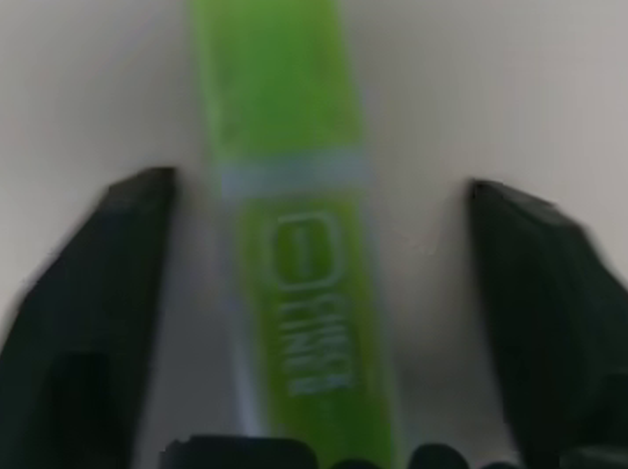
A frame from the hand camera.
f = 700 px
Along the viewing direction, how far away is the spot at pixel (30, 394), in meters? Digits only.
0.070
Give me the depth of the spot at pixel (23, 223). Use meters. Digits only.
0.114
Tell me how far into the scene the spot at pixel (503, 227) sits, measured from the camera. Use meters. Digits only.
0.103
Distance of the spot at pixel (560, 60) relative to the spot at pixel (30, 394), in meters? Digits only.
0.097
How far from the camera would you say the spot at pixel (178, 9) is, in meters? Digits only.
0.117
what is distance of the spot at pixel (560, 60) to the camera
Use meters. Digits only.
0.119
